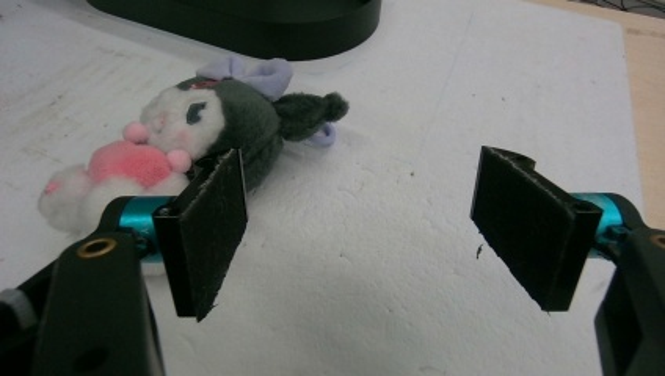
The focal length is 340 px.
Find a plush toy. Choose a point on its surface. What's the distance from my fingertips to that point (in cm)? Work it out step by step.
Where the fingertips would meet: at (358, 214), depth ≈ 11.2 cm
Plush toy: at (225, 112), depth ≈ 14.0 cm
Forward = object depth − fingertip depth = 14.0 − 11.2 = 2.8 cm
Right of the fingertips ≈ -5.3 cm
Down from the fingertips ≈ -4.0 cm
Straight-line distance = √(forward² + right² + down²) = √(2.8² + (-5.3)² + (-4.0)²) = 7.2 cm
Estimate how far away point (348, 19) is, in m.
0.244
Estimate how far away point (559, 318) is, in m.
0.144
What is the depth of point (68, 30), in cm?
27.6
